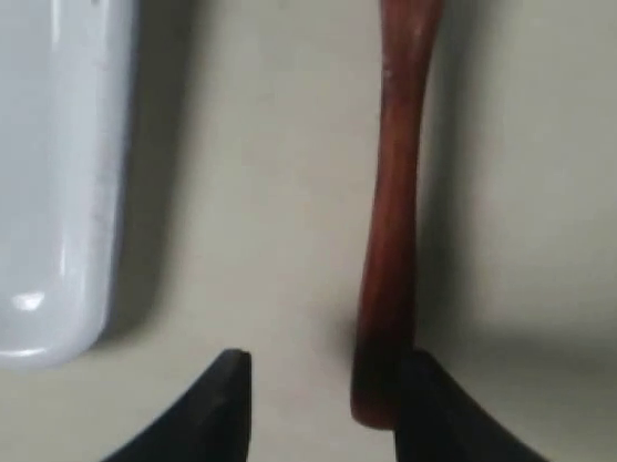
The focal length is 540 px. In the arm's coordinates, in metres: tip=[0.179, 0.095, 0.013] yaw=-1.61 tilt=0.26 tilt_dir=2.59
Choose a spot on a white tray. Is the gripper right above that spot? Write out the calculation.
White tray: pixel (53, 166)
Going straight down, the gripper lands at: (338, 313)
Gap right in the image ≈ -0.068 m
Gap up in the image ≈ 0.035 m
Image right, in the arm's axes = (cos(yaw), sin(yaw)) = (cos(-1.61), sin(-1.61)) = (-0.039, -0.999)
Image up, in the arm's axes = (-sin(yaw), cos(yaw)) = (0.999, -0.039)
Move = gap right × image right + gap up × image up = -0.068 × (-0.039, -0.999) + 0.035 × (0.999, -0.039) = (0.038, 0.067) m
Goal = tip + move = (0.179, 0.095) + (0.038, 0.067) = (0.217, 0.162) m
Distance to move = √(0.038² + 0.067²) = 0.077 m
Lined up (within 0.02 m)? 0.077 ≥ 0.02, so no
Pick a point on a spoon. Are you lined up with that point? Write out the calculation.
Spoon: pixel (391, 222)
Going straight down, the gripper lands at: (338, 313)
Gap right in the image ≈ 0.011 m
Gap up in the image ≈ 0.033 m
Image right, in the arm's axes = (cos(yaw), sin(yaw)) = (cos(-1.61), sin(-1.61)) = (-0.039, -0.999)
Image up, in the arm's axes = (-sin(yaw), cos(yaw)) = (0.999, -0.039)
Move = gap right × image right + gap up × image up = 0.011 × (-0.039, -0.999) + 0.033 × (0.999, -0.039) = (0.033, -0.012) m
Goal = tip + move = (0.179, 0.095) + (0.033, -0.012) = (0.212, 0.083) m
Distance to move = √(0.033² + (-0.012)²) = 0.035 m
Lined up (within 0.02 m)? 0.035 ≥ 0.02, so no
